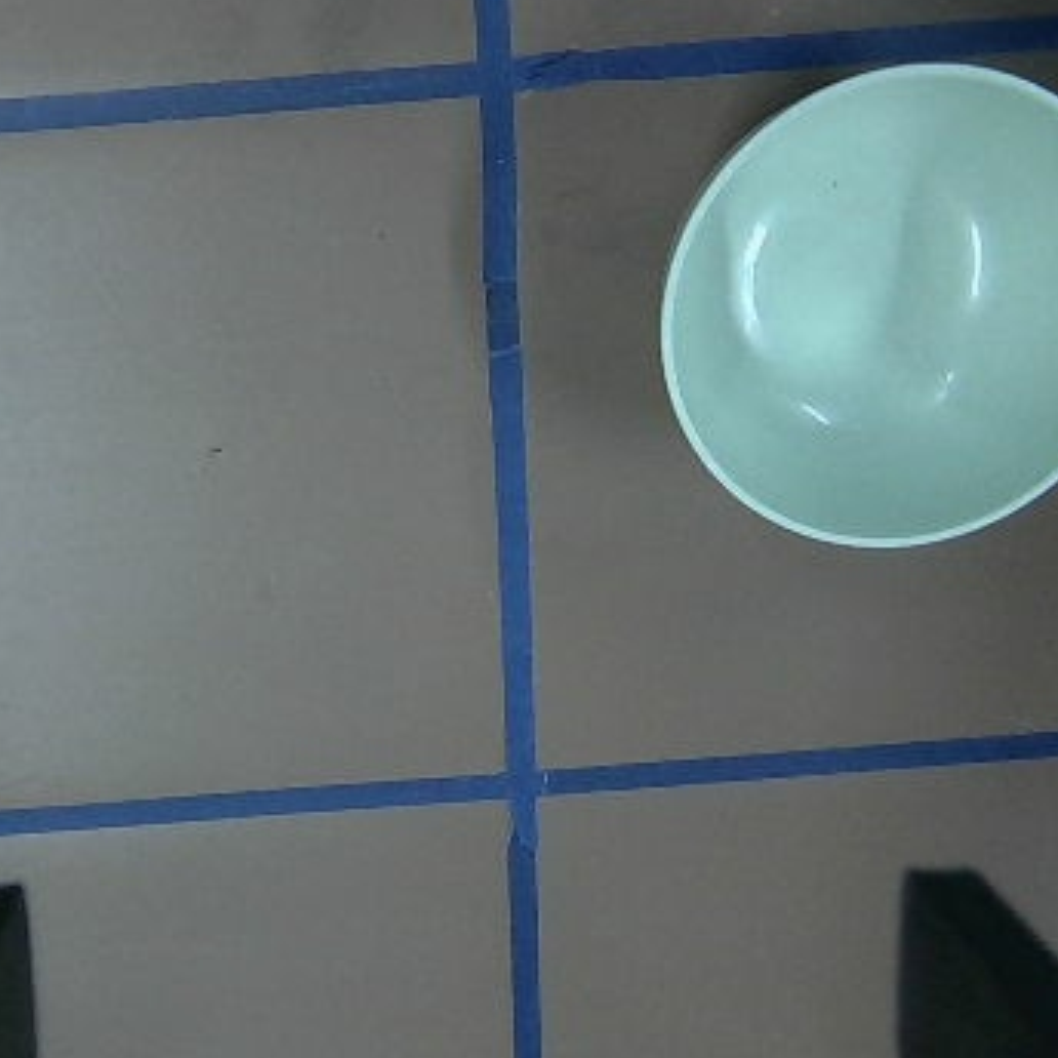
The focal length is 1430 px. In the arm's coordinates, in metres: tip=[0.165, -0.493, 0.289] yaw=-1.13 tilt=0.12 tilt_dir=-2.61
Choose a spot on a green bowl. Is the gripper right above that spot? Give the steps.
Green bowl: pixel (914, 272)
Going straight down, the gripper lands at: (379, 363)
Offset right in the image ≈ 0.164 m
Offset up in the image ≈ 0.025 m
Image right, in the arm's axes = (cos(yaw), sin(yaw)) = (cos(-1.13), sin(-1.13)) = (0.427, -0.904)
Image up, in the arm's axes = (-sin(yaw), cos(yaw)) = (0.904, 0.427)
Move = offset right × image right + offset up × image up = 0.164 × (0.427, -0.904) + 0.025 × (0.904, 0.427) = (0.093, -0.138) m
Goal = tip + move = (0.165, -0.493) + (0.093, -0.138) = (0.258, -0.631) m
Length of the move = √(0.093² + (-0.138)²) = 0.166 m
Lined up (within 0.02 m)? 0.166 ≥ 0.02, so no
